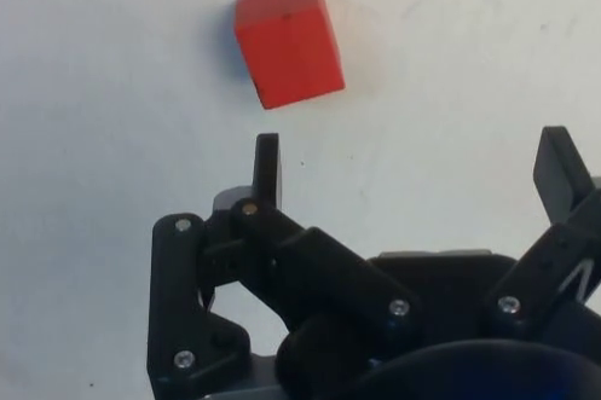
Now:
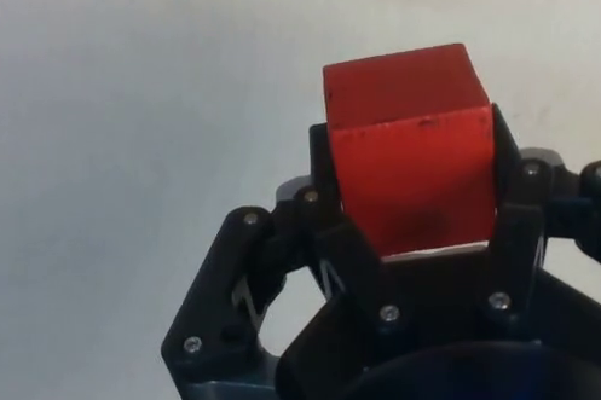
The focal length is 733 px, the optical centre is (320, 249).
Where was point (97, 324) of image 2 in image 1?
[128, 230]
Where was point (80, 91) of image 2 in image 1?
out of view
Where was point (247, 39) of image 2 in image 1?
out of view
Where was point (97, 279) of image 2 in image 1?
[131, 184]
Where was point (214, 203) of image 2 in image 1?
[247, 109]
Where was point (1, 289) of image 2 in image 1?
[38, 189]
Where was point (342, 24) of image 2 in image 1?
out of view
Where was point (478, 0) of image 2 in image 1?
out of view
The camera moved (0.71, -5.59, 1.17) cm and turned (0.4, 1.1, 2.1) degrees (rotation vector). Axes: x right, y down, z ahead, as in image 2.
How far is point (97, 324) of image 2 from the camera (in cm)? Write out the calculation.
In image 1: (128, 230)
Lens distortion: small
With the camera's turn undone = (128, 230) rotated by (-0.4, -1.1, -2.1) degrees = (112, 242)
Disparity in y = 242 - 324 = -82 px
Pixels from centre = 242 - 249 = -7 px
Depth = (focal length * move down - pixels from centre * move ahead) / disparity = (733 * (-5.59) - (-7) * 1.17) / (-82) = (-4097.47 - (-8.19)) / (-82) = -4089.28 / (-82) = 49.9 cm
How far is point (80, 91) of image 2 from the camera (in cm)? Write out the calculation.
In image 1: out of view, so can't triangulate
Estimated depth ~ 41.1 cm
